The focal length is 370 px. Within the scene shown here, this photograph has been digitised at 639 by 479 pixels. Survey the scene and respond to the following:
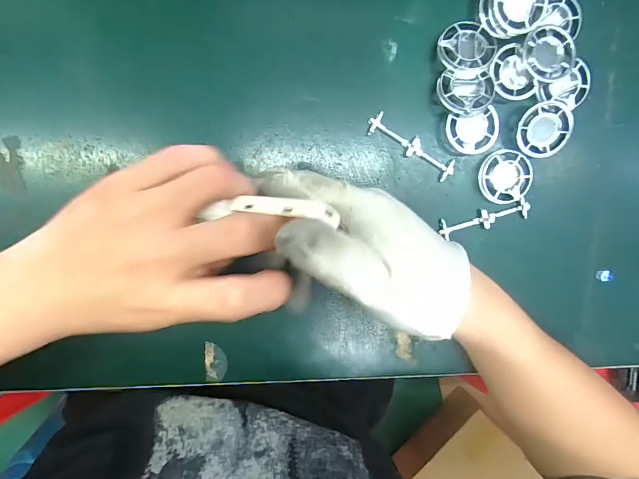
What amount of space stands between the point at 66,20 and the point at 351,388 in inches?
15.92

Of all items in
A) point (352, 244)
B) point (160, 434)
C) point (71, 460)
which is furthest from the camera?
point (160, 434)

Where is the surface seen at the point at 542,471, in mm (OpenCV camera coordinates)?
(178, 185, 292)

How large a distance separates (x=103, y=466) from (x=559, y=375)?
0.34 meters

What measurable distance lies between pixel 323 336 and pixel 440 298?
124 millimetres

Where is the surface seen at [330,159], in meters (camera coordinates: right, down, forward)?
(0.008, -0.058, 0.266)

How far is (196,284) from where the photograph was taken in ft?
0.53

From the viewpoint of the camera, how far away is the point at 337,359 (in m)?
0.29

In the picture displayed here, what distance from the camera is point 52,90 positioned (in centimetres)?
24.8

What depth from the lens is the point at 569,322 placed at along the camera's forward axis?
311mm

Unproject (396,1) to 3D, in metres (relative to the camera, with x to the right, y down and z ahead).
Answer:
(0.054, -0.165, 0.255)

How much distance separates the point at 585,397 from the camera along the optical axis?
9.37 inches

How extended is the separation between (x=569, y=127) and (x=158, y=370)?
0.35 m

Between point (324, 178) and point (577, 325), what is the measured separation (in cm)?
26.3

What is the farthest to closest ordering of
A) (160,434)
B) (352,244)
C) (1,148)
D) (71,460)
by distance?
(160,434) > (71,460) > (1,148) > (352,244)

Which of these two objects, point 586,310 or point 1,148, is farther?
point 586,310

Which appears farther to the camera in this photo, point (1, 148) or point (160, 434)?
point (160, 434)

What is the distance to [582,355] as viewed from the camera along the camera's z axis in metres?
0.31

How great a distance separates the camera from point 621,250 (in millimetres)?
304

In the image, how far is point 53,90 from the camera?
0.25 m

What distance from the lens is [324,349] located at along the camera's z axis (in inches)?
11.45

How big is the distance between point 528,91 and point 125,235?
27.8 centimetres
